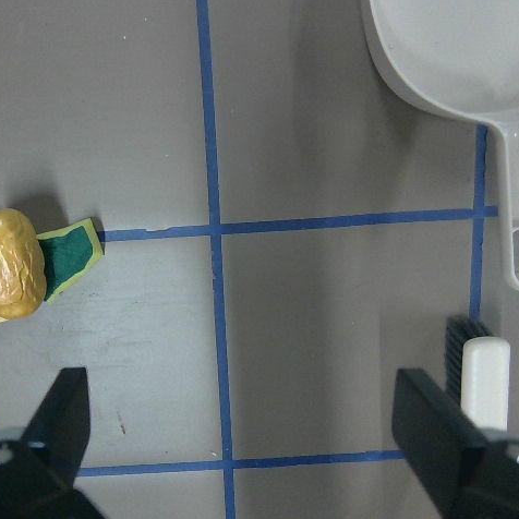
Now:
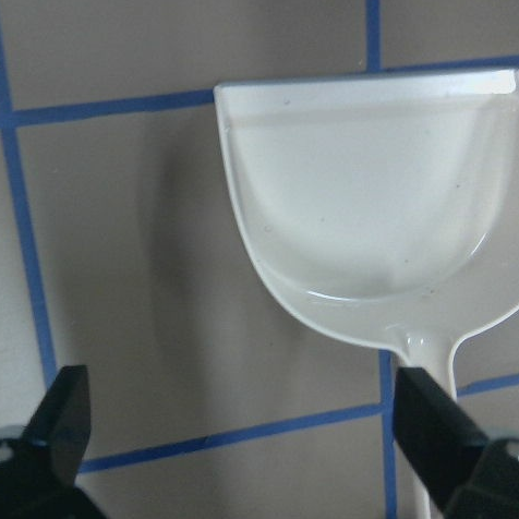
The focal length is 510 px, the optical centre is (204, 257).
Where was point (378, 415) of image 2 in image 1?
[470, 219]
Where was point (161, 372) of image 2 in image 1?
[297, 160]
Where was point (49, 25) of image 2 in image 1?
out of view
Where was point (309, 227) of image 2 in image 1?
[425, 49]
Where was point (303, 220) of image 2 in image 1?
[421, 43]
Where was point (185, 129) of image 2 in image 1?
out of view
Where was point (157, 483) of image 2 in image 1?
[284, 252]
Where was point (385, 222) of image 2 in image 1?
[490, 50]
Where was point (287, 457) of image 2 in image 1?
[390, 245]
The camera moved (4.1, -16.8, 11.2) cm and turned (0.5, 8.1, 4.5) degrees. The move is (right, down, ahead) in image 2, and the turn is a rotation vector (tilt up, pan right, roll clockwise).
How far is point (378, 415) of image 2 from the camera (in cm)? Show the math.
Match in image 1: (470, 219)
Lens distortion: small
Corrected for the turn = (470, 219) rotated by (-0.5, -8.1, -4.5) degrees = (381, 209)
Shift in y = 209 - 415 = -206 px
Pixels from centre = 209 - 257 = -48 px
Depth = (focal length × move down - pixels from centre × move ahead) / shift = (510 × (-16.8) - (-48) × 11.2) / (-206) = (-8568 - (-537.6)) / (-206) = -8030.4 / (-206) = 39.0 cm
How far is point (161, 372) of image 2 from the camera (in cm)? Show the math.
Match in image 1: (297, 160)
Lens distortion: small
Corrected for the turn = (297, 160) rotated by (-0.5, -8.1, -4.5) degrees = (216, 162)
Shift in y = 162 - 372 = -210 px
Pixels from centre = 162 - 257 = -95 px
Depth = (focal length × move down - pixels from centre × move ahead) / shift = (510 × (-16.8) - (-95) × 11.2) / (-210) = (-8568 - (-1064)) / (-210) = -7504 / (-210) = 35.7 cm
